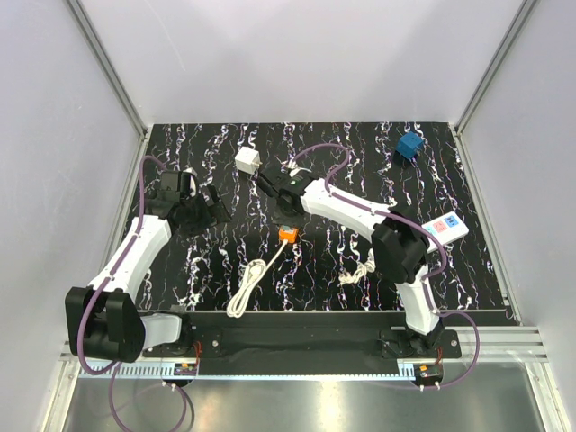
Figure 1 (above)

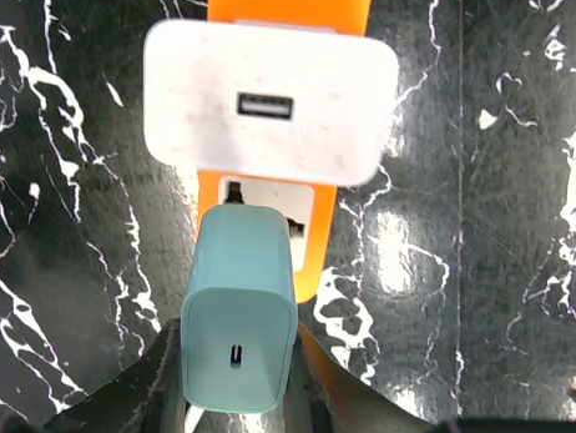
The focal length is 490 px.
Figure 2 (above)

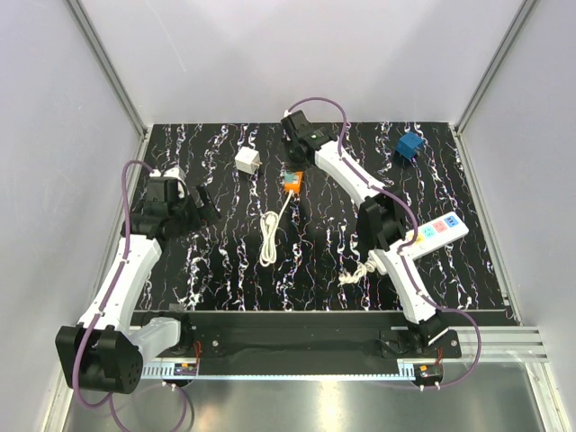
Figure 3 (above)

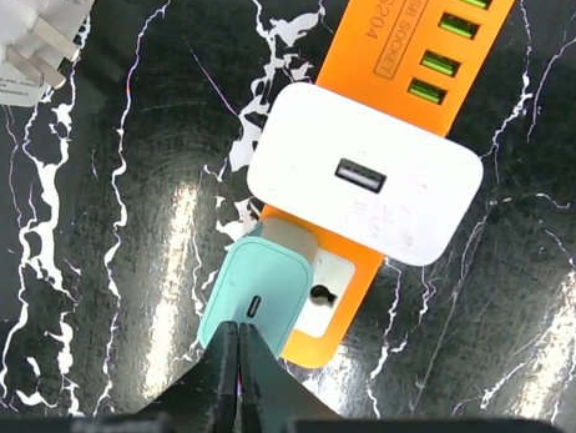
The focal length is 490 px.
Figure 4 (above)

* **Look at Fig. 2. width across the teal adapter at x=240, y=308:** 0.027 m
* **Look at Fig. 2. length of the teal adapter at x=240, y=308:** 0.057 m
